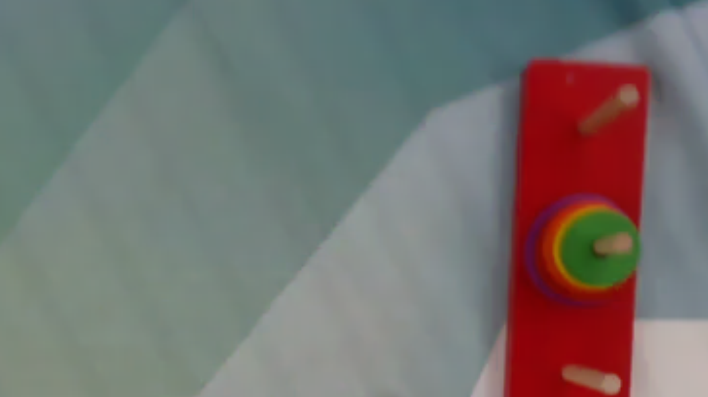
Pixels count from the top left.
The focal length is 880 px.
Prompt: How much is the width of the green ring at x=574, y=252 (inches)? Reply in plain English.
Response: In reality, the green ring at x=574, y=252 is 1.3 inches wide.

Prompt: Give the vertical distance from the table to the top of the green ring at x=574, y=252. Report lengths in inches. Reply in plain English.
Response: Measured up from the table, the highest point of the green ring at x=574, y=252 is at 2.0 inches.

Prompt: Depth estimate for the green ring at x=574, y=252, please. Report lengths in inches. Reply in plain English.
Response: From where the picture was taken, the green ring at x=574, y=252 is about 15.4 inches away.

